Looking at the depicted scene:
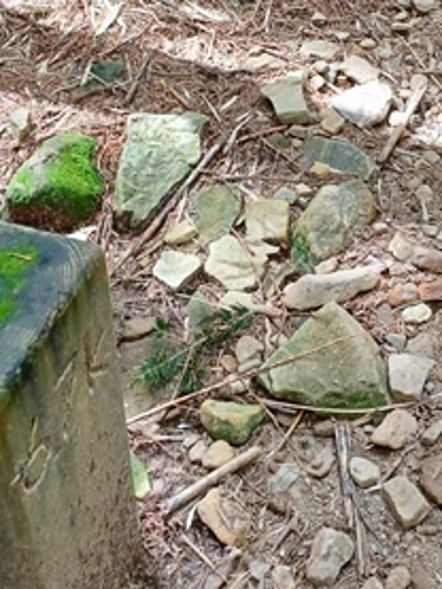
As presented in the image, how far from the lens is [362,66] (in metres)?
2.72

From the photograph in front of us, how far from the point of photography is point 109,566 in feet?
5.29

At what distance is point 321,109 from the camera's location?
2.58 metres

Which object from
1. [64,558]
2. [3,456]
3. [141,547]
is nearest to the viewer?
[3,456]

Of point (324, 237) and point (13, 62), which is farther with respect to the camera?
point (13, 62)

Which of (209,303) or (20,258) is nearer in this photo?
(20,258)

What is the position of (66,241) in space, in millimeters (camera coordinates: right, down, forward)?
(-207, -73, 1287)

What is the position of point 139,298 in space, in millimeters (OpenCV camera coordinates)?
(-187, 7, 2204)

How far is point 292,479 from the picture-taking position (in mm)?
1891

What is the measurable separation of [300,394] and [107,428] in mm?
634

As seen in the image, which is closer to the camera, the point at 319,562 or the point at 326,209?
the point at 319,562

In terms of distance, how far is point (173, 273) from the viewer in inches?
87.5

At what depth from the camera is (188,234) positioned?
2.30 meters

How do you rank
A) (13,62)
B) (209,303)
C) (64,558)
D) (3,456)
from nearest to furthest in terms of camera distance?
1. (3,456)
2. (64,558)
3. (209,303)
4. (13,62)

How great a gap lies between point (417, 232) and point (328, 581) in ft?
2.93

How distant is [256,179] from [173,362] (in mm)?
608

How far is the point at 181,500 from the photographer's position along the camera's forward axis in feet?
6.14

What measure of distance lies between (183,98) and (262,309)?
77 cm

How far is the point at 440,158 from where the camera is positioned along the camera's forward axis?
2476 mm

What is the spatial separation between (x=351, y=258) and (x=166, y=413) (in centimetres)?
59

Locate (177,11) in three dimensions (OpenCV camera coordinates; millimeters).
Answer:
(-137, -878, 2874)

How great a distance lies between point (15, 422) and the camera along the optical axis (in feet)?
3.81

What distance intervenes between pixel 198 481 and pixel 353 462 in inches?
11.9
